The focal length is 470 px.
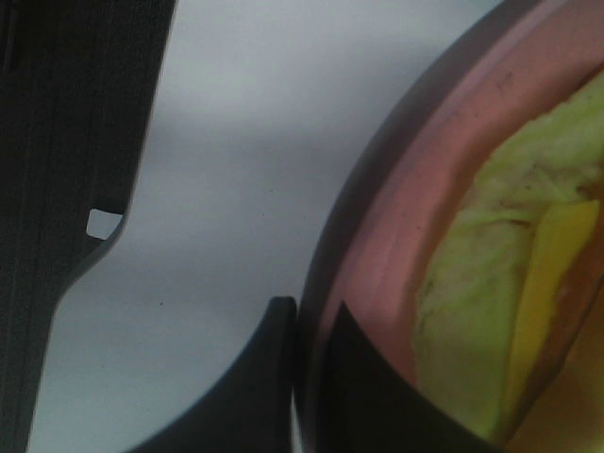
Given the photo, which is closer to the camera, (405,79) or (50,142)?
(405,79)

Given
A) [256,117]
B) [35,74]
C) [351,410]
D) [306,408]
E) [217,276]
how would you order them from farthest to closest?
1. [35,74]
2. [217,276]
3. [256,117]
4. [306,408]
5. [351,410]

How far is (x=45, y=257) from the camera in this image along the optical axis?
1.00 m

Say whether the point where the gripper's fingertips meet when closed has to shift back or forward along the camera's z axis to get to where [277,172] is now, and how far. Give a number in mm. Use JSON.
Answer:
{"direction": "forward", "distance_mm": 144}

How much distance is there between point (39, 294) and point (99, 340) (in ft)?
2.91

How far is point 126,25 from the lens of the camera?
888mm

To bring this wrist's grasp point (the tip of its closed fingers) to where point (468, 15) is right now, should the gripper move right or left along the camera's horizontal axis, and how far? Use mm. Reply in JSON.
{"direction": "right", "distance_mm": 92}

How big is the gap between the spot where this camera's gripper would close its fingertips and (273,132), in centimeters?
15.5

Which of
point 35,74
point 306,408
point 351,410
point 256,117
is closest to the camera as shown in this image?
point 351,410

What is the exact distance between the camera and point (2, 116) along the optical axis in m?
0.88

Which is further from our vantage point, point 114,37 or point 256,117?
point 114,37

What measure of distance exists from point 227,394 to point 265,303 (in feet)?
0.73

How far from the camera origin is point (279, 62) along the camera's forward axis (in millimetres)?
243

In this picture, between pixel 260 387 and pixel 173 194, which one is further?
pixel 173 194

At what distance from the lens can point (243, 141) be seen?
25.4 cm

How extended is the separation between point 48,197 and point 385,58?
0.91 m

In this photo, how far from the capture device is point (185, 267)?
0.27 meters

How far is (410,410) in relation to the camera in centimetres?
7.0

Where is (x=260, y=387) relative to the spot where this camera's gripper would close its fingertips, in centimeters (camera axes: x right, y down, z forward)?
(-0.7, -0.2, -4.4)

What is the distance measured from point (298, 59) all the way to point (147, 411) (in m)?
0.23

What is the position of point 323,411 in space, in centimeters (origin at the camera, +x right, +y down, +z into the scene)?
(0.4, 4.0, 9.2)

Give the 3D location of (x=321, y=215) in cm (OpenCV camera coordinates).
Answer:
(1.2, 0.5, 28.3)

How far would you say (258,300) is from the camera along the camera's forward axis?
294 mm

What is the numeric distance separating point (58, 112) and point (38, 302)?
0.42 meters

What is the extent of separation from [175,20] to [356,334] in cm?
18.8

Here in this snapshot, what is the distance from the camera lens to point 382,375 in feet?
0.26

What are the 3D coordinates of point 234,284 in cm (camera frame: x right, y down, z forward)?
(-4.1, 4.6, 28.5)
